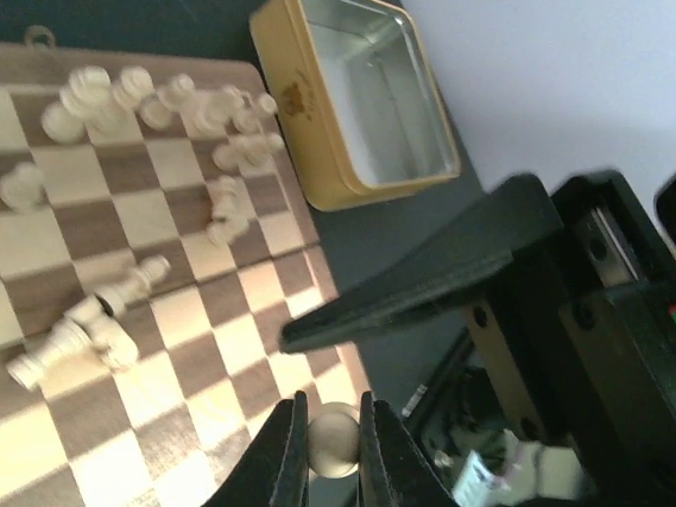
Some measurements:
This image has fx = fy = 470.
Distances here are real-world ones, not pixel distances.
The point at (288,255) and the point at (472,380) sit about 26 centimetres from each other.
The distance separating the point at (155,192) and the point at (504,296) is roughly 20 centimetres.
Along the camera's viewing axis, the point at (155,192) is 27 centimetres out.
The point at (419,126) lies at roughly 51 centimetres from the camera.
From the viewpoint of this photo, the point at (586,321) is 13 centimetres away.
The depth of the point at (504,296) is 16 centimetres.
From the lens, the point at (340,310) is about 12 centimetres away.
